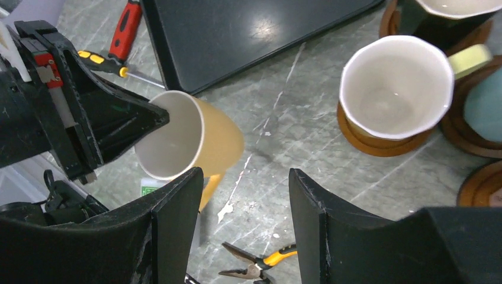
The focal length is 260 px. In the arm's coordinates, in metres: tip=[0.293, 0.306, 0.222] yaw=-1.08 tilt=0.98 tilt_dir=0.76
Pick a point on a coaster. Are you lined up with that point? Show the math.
Coaster: pixel (377, 147)
Going straight down, the gripper lands at: (309, 164)
Gap right in the image ≈ 0.084 m
Gap up in the image ≈ 0.021 m
Image right, in the arm's axes = (cos(yaw), sin(yaw)) = (cos(-1.08), sin(-1.08)) = (0.471, -0.882)
Image up, in the arm's axes = (-sin(yaw), cos(yaw)) = (0.882, 0.471)
Move = gap right × image right + gap up × image up = 0.084 × (0.471, -0.882) + 0.021 × (0.882, 0.471) = (0.058, -0.064) m
New position = tip + move = (0.293, 0.306) + (0.058, -0.064) = (0.351, 0.242) m
Distance to move = √(0.058² + (-0.064)²) = 0.086 m
Lined up (within 0.02 m)? 0.086 ≥ 0.02, so no
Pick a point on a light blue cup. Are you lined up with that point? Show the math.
Light blue cup: pixel (483, 102)
Going straight down, the gripper lands at: (309, 164)
Gap right in the image ≈ 0.165 m
Gap up in the image ≈ 0.058 m
Image right, in the arm's axes = (cos(yaw), sin(yaw)) = (cos(-1.08), sin(-1.08)) = (0.471, -0.882)
Image up, in the arm's axes = (-sin(yaw), cos(yaw)) = (0.882, 0.471)
Move = gap right × image right + gap up × image up = 0.165 × (0.471, -0.882) + 0.058 × (0.882, 0.471) = (0.129, -0.118) m
New position = tip + move = (0.293, 0.306) + (0.129, -0.118) = (0.422, 0.188) m
Distance to move = √(0.129² + (-0.118)²) = 0.175 m
Lined up (within 0.02 m)? 0.175 ≥ 0.02, so no
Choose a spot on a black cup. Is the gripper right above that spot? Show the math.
Black cup: pixel (440, 29)
Going straight down, the gripper lands at: (309, 164)
Gap right in the image ≈ 0.128 m
Gap up in the image ≈ 0.117 m
Image right, in the arm's axes = (cos(yaw), sin(yaw)) = (cos(-1.08), sin(-1.08)) = (0.471, -0.882)
Image up, in the arm's axes = (-sin(yaw), cos(yaw)) = (0.882, 0.471)
Move = gap right × image right + gap up × image up = 0.128 × (0.471, -0.882) + 0.117 × (0.882, 0.471) = (0.163, -0.058) m
New position = tip + move = (0.293, 0.306) + (0.163, -0.058) = (0.456, 0.248) m
Distance to move = √(0.163² + (-0.058)²) = 0.173 m
Lined up (within 0.02 m)? 0.173 ≥ 0.02, so no
